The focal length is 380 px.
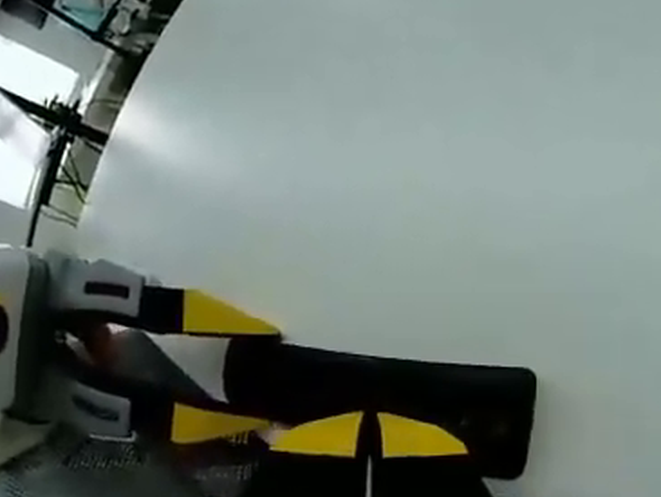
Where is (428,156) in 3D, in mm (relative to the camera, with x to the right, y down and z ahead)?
(43, -40, 159)

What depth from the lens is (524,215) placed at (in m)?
0.124

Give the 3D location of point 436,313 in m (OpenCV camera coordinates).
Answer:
(0.039, 0.025, 0.138)

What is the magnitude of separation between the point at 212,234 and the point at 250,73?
15.0 cm

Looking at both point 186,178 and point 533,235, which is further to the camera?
point 186,178

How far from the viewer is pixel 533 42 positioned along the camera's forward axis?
0.444 feet

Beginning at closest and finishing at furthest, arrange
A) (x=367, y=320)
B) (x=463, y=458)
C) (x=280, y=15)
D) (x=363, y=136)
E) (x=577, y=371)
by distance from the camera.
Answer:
1. (x=463, y=458)
2. (x=577, y=371)
3. (x=367, y=320)
4. (x=363, y=136)
5. (x=280, y=15)

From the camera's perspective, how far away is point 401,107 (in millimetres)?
177

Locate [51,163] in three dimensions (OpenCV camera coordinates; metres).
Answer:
(-0.583, -0.163, 0.619)

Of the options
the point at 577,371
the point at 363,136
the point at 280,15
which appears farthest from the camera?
the point at 280,15

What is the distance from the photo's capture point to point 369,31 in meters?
0.213

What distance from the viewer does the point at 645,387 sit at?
0.265 ft

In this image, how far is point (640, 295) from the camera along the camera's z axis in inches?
3.54

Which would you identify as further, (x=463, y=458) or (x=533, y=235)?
(x=533, y=235)

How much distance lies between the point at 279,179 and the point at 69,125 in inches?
30.08

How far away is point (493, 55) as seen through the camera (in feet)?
0.487

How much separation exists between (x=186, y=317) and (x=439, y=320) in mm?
97

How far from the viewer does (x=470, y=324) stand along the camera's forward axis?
0.128 meters

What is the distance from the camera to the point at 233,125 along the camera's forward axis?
293 mm

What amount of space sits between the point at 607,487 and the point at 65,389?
20.4 cm

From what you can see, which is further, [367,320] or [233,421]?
[367,320]

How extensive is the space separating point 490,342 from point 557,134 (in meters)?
0.082

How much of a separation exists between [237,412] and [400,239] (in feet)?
0.326
